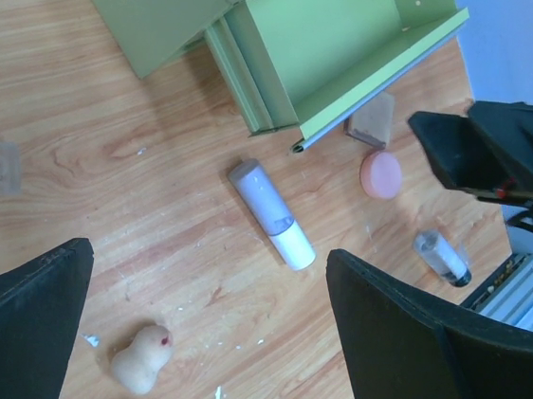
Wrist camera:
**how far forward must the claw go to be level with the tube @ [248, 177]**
173 mm

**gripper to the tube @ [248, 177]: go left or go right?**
right

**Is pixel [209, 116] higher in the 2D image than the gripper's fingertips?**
yes

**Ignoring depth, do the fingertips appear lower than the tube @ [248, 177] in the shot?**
yes

